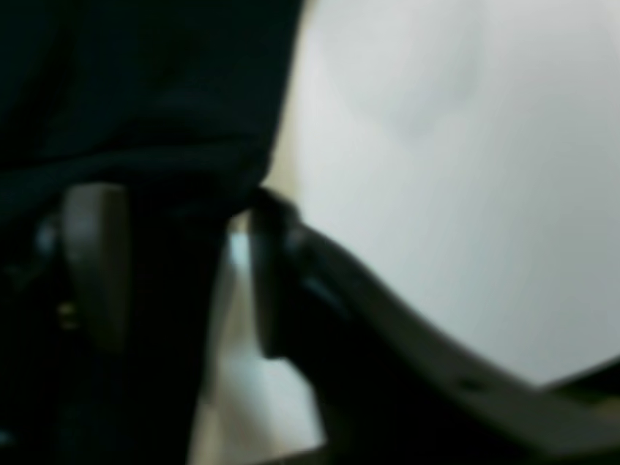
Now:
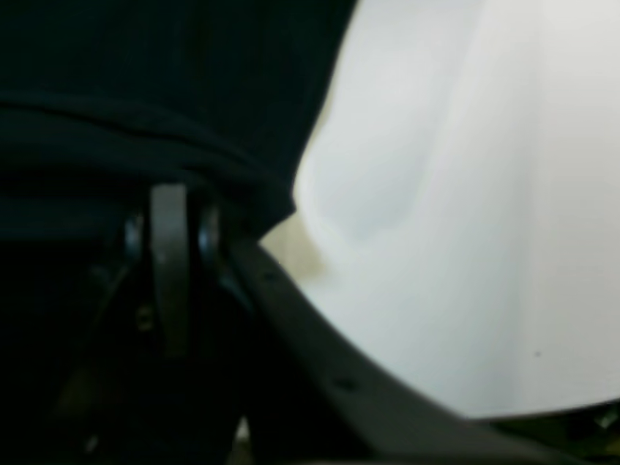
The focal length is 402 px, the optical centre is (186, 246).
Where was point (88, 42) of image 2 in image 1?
out of view
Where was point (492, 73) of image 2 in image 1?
out of view
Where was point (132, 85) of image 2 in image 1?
out of view
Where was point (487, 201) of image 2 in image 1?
[599, 35]
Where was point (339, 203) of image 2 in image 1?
[385, 78]
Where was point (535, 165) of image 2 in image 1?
out of view
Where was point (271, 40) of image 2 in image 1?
out of view
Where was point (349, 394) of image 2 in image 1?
on the gripper
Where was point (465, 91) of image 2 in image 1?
out of view
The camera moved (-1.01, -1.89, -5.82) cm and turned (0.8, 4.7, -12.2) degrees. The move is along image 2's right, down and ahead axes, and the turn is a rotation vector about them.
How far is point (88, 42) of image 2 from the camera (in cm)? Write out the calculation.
Same point in image 1: out of view, so can't triangulate
Estimated depth ≈ 17.0 cm
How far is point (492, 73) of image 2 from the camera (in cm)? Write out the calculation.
Same point in image 1: out of view, so can't triangulate
Estimated depth ≈ 21.6 cm
